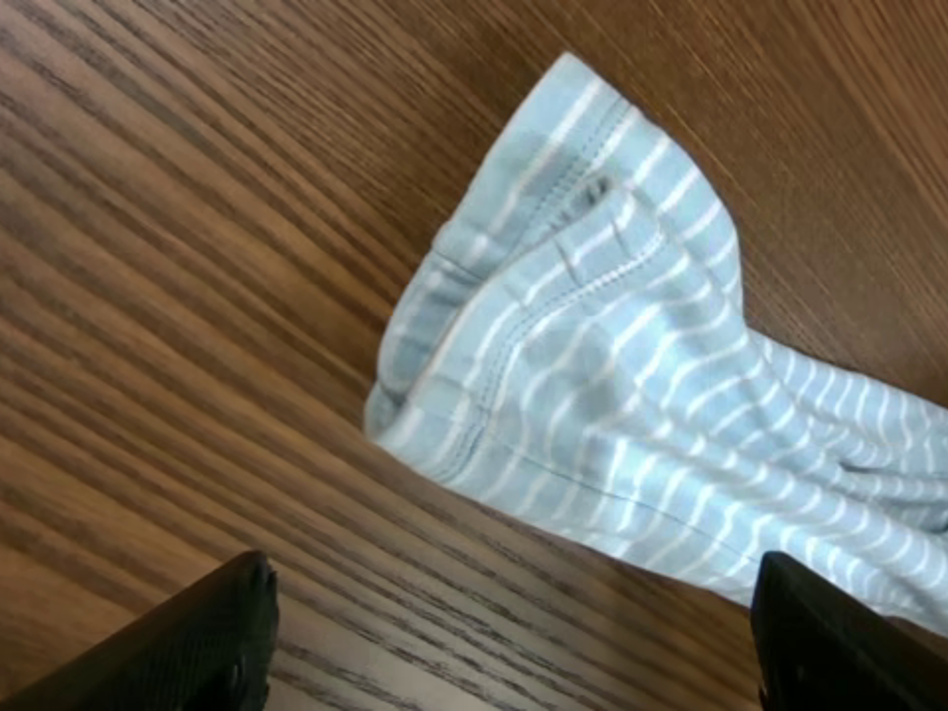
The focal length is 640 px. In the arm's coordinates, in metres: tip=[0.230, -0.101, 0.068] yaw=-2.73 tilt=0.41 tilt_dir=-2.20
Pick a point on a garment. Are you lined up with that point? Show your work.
Garment: pixel (587, 395)
Going straight down, the gripper lands at: (436, 454)
Gap right in the picture ≈ 0.039 m
Gap up in the picture ≈ 0.008 m
Picture right, in the arm's axes = (cos(yaw), sin(yaw)) = (cos(-2.73), sin(-2.73)) = (-0.916, -0.400)
Picture up, in the arm's axes = (-sin(yaw), cos(yaw)) = (0.400, -0.916)
Move = gap right × picture right + gap up × picture up = 0.039 × (-0.916, -0.400) + 0.008 × (0.400, -0.916) = (-0.033, -0.023) m
Goal = tip + move = (0.230, -0.101) + (-0.033, -0.023) = (0.197, -0.124) m
Length of the move = √((-0.033)² + (-0.023)²) = 0.040 m
Lined up (within 0.02 m)? 0.040 ≥ 0.02, so no
